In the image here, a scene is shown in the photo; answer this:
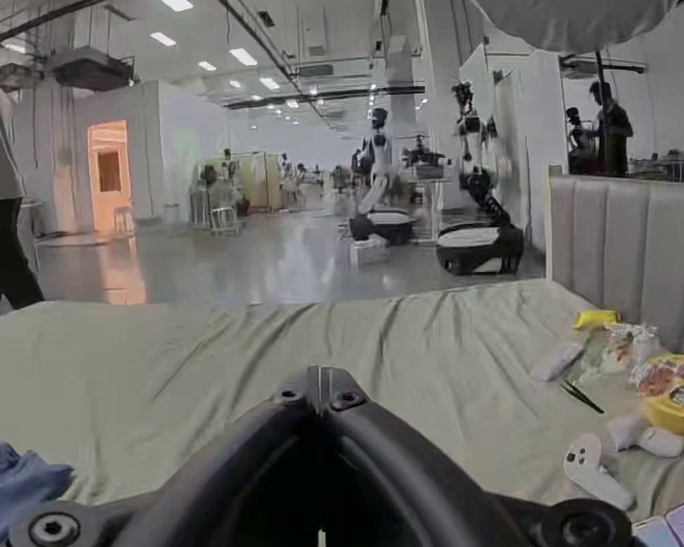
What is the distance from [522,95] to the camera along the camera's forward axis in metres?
3.112

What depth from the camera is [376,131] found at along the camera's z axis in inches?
161.18

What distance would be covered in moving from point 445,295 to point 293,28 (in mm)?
8039

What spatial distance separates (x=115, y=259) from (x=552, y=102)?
5.188 m

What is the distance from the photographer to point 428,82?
18.207ft

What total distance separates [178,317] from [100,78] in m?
7.201

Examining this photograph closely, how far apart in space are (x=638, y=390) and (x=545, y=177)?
814 millimetres

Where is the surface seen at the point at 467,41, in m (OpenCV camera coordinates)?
(2.149, -3.726, 5.331)

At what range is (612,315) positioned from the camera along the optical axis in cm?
79.7

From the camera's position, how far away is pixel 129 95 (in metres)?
6.346

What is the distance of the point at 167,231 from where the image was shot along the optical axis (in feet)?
20.853

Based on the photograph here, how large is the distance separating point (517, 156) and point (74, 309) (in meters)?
3.845

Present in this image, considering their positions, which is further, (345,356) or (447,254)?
(447,254)

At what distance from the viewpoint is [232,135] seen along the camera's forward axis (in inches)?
284.02

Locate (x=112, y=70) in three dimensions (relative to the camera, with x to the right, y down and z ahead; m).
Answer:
(-4.351, -3.668, 5.664)

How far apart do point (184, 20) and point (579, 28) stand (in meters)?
7.736

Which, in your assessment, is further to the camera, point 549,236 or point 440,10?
point 440,10

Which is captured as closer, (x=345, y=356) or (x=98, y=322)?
(x=345, y=356)

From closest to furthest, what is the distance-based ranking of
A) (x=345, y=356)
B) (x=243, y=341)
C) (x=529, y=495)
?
(x=529, y=495) → (x=345, y=356) → (x=243, y=341)

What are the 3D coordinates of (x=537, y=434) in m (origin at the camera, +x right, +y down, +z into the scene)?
(0.308, 0.268, 0.541)

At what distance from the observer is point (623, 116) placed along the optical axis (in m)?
3.180

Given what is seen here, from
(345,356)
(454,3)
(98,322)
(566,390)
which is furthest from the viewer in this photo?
(454,3)

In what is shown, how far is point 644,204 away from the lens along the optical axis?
2.240 ft
